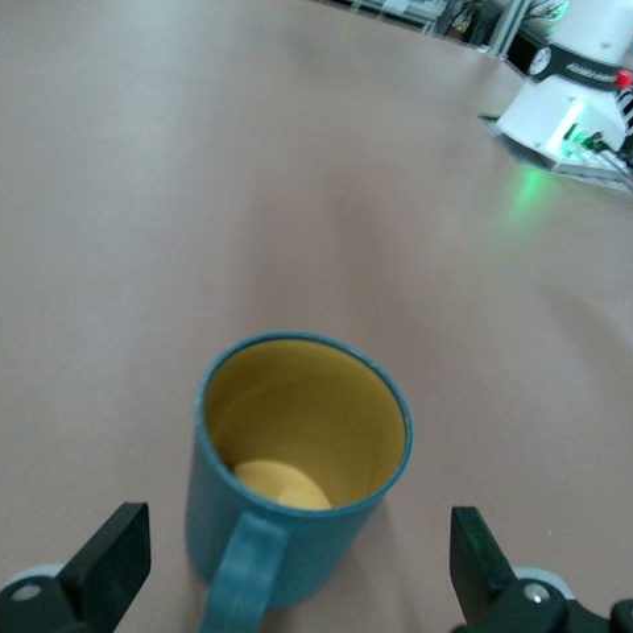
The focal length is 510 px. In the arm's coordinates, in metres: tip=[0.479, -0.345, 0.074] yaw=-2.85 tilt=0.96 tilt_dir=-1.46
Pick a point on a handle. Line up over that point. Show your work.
Handle: pixel (248, 567)
Spot straight below the gripper: (299, 520)
Error right in the image ≈ -0.014 m
Error up in the image ≈ -0.015 m
Image right, in the arm's axes = (cos(yaw), sin(yaw)) = (cos(-2.85), sin(-2.85)) = (-0.958, -0.287)
Image up, in the arm's axes = (-sin(yaw), cos(yaw)) = (0.287, -0.958)
Move = error right * image right + error up * image up = -0.014 * (-0.958, -0.287) + (-0.015) * (0.287, -0.958) = (0.009, 0.018) m
Target = tip + move = (0.479, -0.345) + (0.009, 0.018) = (0.488, -0.327) m
Length of the move = sqrt(0.009^2 + 0.018^2) = 0.02012 m
Lined up before moving (within 0.02 m)? 0.02012 >= 0.02, so no
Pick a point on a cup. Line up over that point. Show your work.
Cup: pixel (305, 425)
Spot straight below the gripper: (299, 520)
Error right in the image ≈ 0.009 m
Error up in the image ≈ 0.071 m
Image right, in the arm's axes = (cos(yaw), sin(yaw)) = (cos(-2.85), sin(-2.85)) = (-0.958, -0.287)
Image up, in the arm's axes = (-sin(yaw), cos(yaw)) = (0.287, -0.958)
Move = error right * image right + error up * image up = 0.009 * (-0.958, -0.287) + 0.071 * (0.287, -0.958) = (0.012, -0.071) m
Target = tip + move = (0.479, -0.345) + (0.012, -0.071) = (0.491, -0.416) m
Length of the move = sqrt(0.012^2 + (-0.071)^2) = 0.072 m
Lined up before moving (within 0.02 m)? 0.072 >= 0.02, so no
